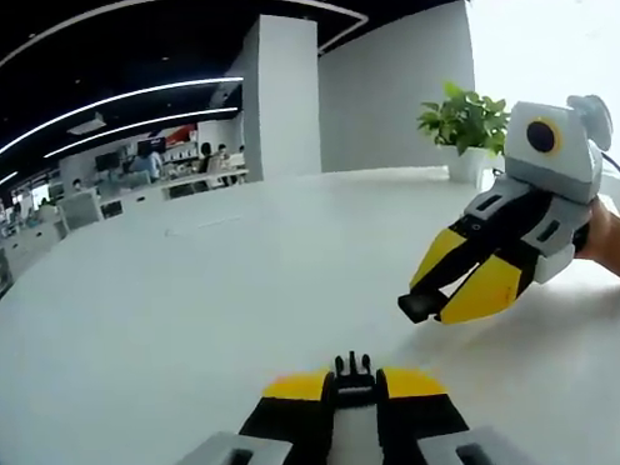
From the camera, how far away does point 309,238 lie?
0.328m

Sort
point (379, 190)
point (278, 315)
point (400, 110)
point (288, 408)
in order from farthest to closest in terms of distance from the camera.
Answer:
point (400, 110)
point (379, 190)
point (278, 315)
point (288, 408)

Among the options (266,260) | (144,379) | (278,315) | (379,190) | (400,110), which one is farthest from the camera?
(400,110)

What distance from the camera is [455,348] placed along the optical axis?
0.126 m

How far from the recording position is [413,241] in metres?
0.290

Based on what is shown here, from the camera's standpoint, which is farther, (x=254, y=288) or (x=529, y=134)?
(x=254, y=288)

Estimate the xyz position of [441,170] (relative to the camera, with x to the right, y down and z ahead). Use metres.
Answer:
(0.617, -0.304, 1.125)

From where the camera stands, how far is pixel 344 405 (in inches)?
4.04

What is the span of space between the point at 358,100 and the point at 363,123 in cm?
32.7

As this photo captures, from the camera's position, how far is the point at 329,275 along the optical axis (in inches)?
9.07

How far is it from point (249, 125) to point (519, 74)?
9.618 ft

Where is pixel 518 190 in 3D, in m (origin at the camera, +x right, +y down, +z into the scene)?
(0.145, -0.033, 0.143)

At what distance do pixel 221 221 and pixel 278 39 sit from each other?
3.039m

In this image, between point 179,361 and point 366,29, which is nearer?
point 179,361

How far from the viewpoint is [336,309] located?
0.180 metres

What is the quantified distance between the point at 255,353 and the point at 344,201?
0.414 meters

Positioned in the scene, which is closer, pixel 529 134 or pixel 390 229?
pixel 529 134

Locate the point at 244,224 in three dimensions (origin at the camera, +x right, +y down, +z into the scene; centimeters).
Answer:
(-10.6, -1.4, 41.9)

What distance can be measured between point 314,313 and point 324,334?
2.5 cm

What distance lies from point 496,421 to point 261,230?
0.352 meters

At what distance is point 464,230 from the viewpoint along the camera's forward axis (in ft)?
0.476

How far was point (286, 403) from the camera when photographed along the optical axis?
2.86 inches

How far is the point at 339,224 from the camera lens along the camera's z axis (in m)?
0.378
